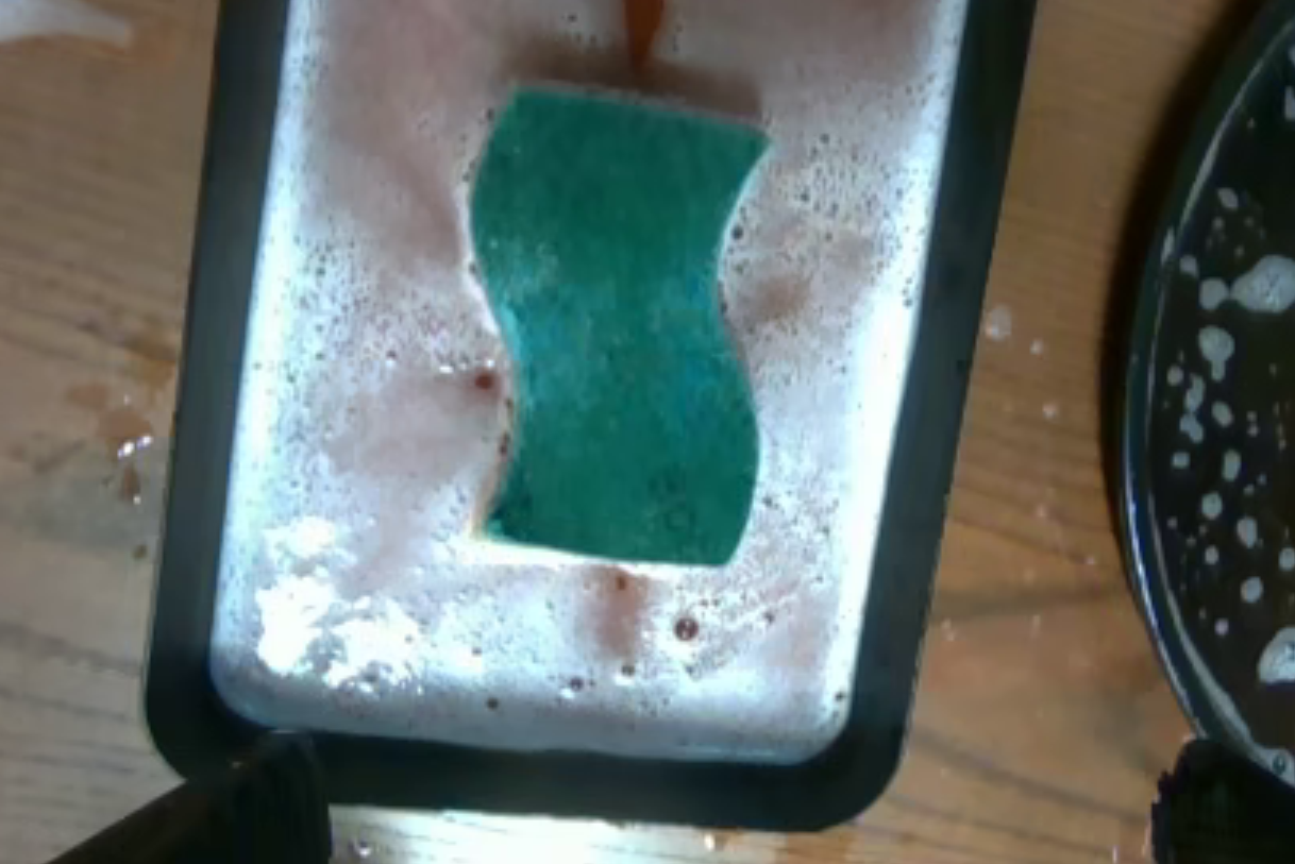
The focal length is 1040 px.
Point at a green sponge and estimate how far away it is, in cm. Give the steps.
Location: (614, 173)
Edge pixels: (611, 558), (620, 99)
Size in the image = √((620 − 611)² + (558 − 99)²) = 459 px
Physical size ≈ 11.4 cm
Distance = focal length × physical size / size in the image = 1040 × 11.4 / 459 = 25.8 cm
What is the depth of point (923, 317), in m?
0.289
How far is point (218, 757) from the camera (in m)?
0.249
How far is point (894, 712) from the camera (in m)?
0.295
